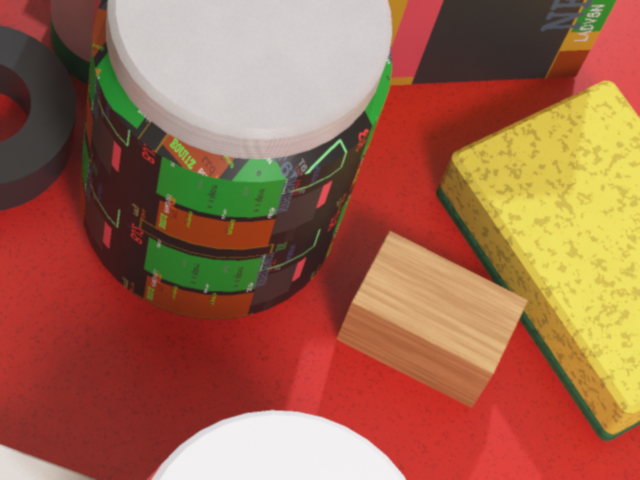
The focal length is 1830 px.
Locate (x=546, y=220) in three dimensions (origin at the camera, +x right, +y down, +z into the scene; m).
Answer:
(0.074, -0.006, 0.597)

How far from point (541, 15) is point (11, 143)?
7.15 inches

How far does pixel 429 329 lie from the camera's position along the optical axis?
572 mm

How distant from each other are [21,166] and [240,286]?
0.272 feet

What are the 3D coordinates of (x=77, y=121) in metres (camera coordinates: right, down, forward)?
(-0.082, -0.040, 0.619)

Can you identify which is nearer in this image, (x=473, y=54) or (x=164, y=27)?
(x=164, y=27)

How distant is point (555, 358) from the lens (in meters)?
0.60

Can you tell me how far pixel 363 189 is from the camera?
625 mm

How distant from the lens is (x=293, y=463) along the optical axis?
1.533 feet

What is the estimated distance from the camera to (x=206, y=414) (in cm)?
58.0

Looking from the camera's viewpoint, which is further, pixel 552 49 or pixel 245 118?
pixel 552 49

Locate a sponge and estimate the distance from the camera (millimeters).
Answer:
(565, 240), 595 millimeters

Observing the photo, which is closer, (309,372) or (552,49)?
(309,372)

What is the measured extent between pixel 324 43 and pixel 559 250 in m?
0.13

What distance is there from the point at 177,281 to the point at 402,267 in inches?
2.83

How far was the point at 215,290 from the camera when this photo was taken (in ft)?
1.86

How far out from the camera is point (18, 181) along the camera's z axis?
586mm

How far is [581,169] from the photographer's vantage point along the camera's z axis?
60.8 cm
